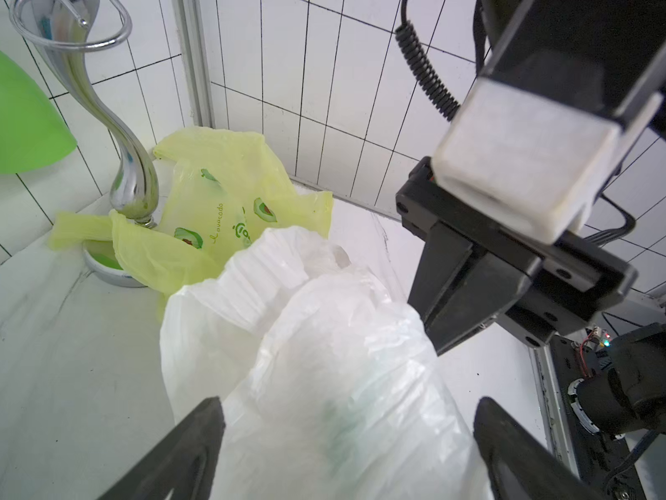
[INFO] closer: pixel (504, 272) or the yellow-green bag at pixel (231, 195): pixel (504, 272)
[INFO] pixel (466, 21) distance from viewpoint: 37 cm
[INFO] sensor-to-pixel (166, 51) distance: 48 cm
[INFO] the yellow-green bag at pixel (231, 195) / pixel (18, 332) distance: 25 cm
[INFO] pixel (353, 16) distance from lens: 41 cm
[INFO] pixel (23, 289) distance to camera: 33 cm
